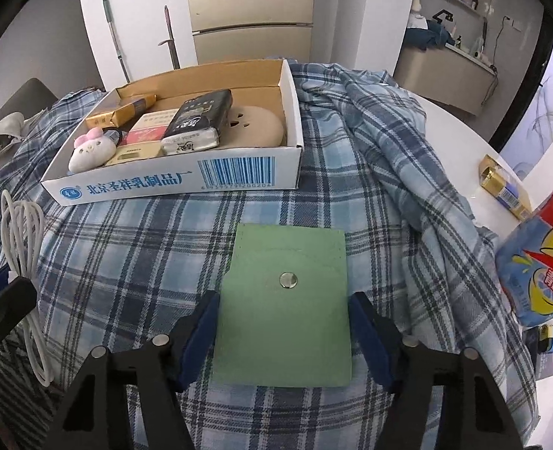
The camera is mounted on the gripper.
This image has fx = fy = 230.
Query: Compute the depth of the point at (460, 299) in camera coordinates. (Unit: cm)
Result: Approx. 9.0 cm
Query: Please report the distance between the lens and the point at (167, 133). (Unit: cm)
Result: Approx. 15.3 cm
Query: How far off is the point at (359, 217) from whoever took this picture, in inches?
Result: Approx. 6.0 in
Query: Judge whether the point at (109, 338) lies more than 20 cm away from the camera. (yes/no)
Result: No
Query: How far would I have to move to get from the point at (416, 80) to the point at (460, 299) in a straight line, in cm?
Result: Approx. 140.2 cm
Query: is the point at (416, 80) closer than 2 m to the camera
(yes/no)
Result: Yes
